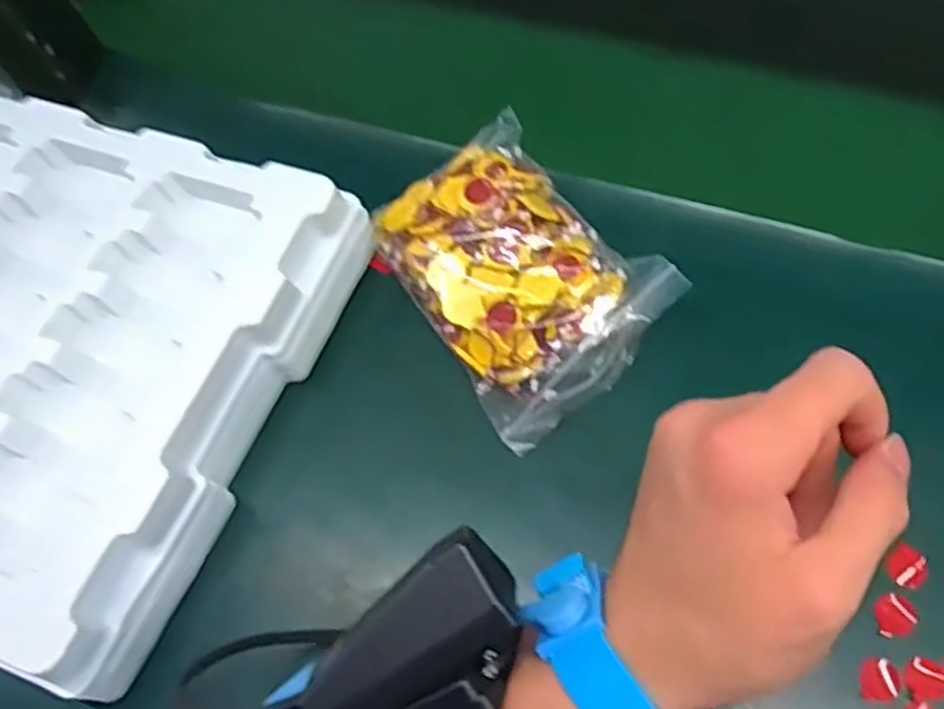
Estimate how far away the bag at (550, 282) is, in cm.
38.6
